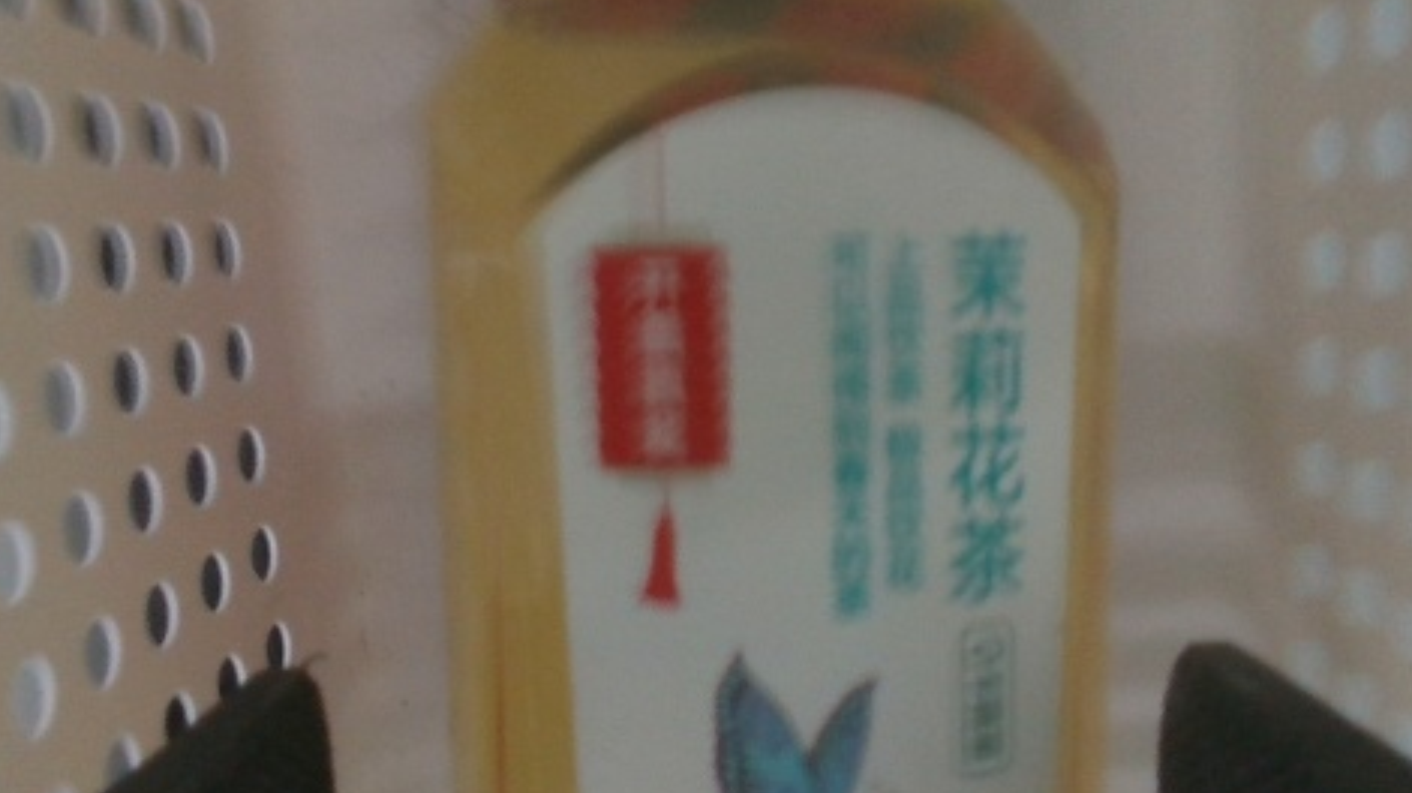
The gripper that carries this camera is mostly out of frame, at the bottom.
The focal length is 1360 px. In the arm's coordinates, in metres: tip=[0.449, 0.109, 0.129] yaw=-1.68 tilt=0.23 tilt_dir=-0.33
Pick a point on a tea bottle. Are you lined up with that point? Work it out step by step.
Tea bottle: at (770, 446)
Where the gripper would land: (724, 679)
Offset right in the picture ~ 0.006 m
Offset up in the picture ~ 0.025 m
Picture right, in the arm's axes = (cos(yaw), sin(yaw)) = (cos(-1.68), sin(-1.68)) = (-0.109, -0.994)
Picture up, in the arm's axes = (-sin(yaw), cos(yaw)) = (0.994, -0.109)
Move = offset right * picture right + offset up * picture up = 0.006 * (-0.109, -0.994) + 0.025 * (0.994, -0.109) = (0.024, -0.009) m
Target = tip + move = (0.449, 0.109) + (0.024, -0.009) = (0.473, 0.100) m
Length of the move = sqrt(0.024**2 + (-0.009)**2) = 0.026 m
Lined up (within 0.02 m)? 0.026 >= 0.02, so no
